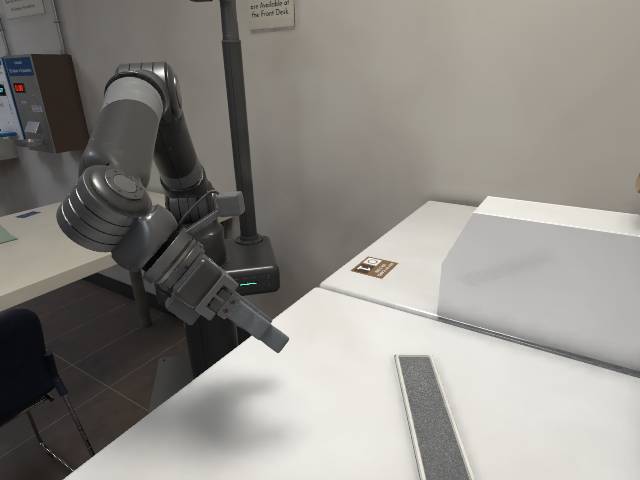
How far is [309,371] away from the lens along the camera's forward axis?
60.2 centimetres

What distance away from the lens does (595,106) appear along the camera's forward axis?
42.31 inches

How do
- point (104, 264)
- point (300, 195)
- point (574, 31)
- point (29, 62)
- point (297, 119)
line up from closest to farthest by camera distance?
point (574, 31) → point (104, 264) → point (297, 119) → point (300, 195) → point (29, 62)

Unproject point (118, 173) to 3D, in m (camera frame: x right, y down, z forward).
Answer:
(-0.205, -0.068, 0.428)

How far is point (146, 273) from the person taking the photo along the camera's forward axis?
434 millimetres

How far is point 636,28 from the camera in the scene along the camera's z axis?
0.985 meters

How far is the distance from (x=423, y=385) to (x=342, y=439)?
14.0 cm

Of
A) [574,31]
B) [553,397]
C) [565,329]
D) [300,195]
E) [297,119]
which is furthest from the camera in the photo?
[300,195]

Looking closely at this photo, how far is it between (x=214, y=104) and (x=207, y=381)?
1436 mm

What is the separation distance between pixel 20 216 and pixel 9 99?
3.257ft

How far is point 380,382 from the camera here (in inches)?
22.75

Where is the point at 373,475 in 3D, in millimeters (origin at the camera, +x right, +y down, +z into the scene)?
(57, 250, 446)

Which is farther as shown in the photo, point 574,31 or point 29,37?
point 29,37

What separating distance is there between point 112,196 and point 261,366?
1.083 feet

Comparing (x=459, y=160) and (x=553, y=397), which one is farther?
(x=459, y=160)

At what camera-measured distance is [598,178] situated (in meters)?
1.122

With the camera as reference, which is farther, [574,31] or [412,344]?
[574,31]

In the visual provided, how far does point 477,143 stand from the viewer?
4.123ft

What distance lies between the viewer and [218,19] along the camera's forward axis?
63.53 inches

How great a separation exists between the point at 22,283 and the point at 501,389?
1310 millimetres

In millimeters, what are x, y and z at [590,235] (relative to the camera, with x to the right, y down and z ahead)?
(363, -6, 563)

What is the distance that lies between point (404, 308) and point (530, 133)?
73.1cm

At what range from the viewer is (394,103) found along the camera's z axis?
1.352 meters
